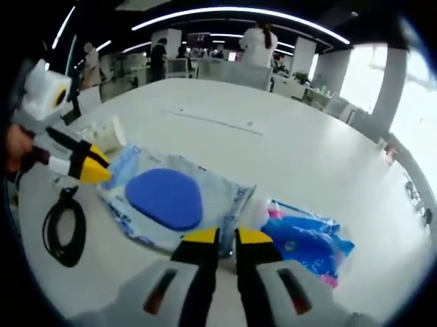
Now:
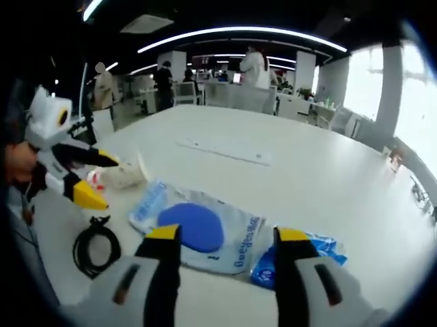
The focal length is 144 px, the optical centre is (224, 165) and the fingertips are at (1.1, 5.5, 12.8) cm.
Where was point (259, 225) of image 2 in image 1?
[245, 199]
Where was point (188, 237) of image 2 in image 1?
[158, 210]
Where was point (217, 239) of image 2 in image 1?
[194, 213]
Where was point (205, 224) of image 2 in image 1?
[181, 194]
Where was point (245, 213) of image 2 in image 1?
[231, 183]
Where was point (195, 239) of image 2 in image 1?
[167, 213]
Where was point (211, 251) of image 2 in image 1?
[185, 228]
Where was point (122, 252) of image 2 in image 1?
[87, 227]
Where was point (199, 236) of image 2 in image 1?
[172, 209]
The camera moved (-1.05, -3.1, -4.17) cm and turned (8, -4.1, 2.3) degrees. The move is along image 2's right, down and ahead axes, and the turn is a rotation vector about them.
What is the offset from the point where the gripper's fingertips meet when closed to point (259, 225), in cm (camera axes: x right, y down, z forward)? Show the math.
Match in image 1: (245, 199)
Lens distortion: small
Without the rotation = (245, 199) rotated by (-8, 4.1, -2.3) degrees = (259, 221)
Shift in y = 221 - 225 = -4 px, too small to triangulate
Estimated depth ~ 19.8 cm
Right of the camera ~ 5.2 cm
Down from the camera ~ 9.1 cm
Offset = (right, down, depth) - fingertips = (5.2, 9.1, 19.8) - (1.1, 5.5, 12.8) = (4.1, 3.6, 7.0) cm
Between the fingers? no
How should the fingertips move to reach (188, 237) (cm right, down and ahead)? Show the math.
Match in image 1: (158, 210)
Lens distortion: too large to triangulate
Estimated depth ~ 18.6 cm
Right of the camera ~ -5.2 cm
Down from the camera ~ 10.5 cm
Offset = (right, down, depth) - fingertips = (-5.2, 10.5, 18.6) - (1.1, 5.5, 12.8) = (-6.3, 5.0, 5.8) cm
Between the fingers? no
